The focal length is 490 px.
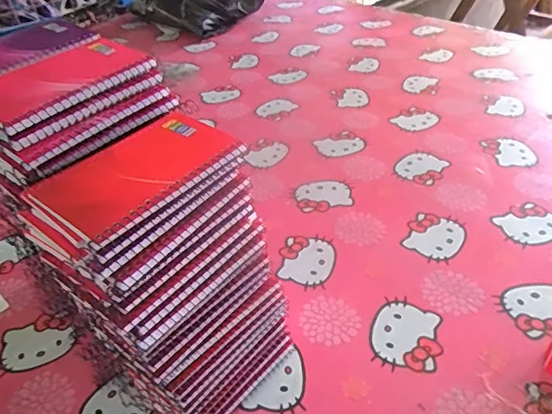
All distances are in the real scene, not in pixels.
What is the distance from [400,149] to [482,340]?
364mm

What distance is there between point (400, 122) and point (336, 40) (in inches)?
16.76

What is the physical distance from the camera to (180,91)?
3.336 ft

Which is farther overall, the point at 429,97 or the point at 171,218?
the point at 429,97

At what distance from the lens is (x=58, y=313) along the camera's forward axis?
0.580 meters

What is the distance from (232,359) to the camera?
1.453 ft

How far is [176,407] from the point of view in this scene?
411mm

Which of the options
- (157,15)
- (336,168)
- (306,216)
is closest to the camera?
(306,216)

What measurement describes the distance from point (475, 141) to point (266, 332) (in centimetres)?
51.2

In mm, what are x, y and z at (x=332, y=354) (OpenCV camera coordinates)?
(59, 152, 506)

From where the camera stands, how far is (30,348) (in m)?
0.553

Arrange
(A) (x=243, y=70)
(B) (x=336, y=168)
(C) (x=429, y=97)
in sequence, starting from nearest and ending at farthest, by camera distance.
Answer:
(B) (x=336, y=168), (C) (x=429, y=97), (A) (x=243, y=70)

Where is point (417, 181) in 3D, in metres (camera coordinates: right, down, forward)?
(0.209, -0.037, 0.717)

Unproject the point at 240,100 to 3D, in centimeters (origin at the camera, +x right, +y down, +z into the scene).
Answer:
(-7.1, -21.2, 97.9)

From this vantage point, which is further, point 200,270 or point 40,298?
point 40,298

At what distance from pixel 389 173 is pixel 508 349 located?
323mm

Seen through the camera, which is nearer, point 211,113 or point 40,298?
point 40,298

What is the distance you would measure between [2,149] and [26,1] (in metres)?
1.481

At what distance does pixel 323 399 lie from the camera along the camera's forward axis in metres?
0.468

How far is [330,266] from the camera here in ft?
1.986

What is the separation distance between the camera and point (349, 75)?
101.8cm

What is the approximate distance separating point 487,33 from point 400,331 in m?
0.899

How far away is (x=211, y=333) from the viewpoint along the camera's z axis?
1.348ft
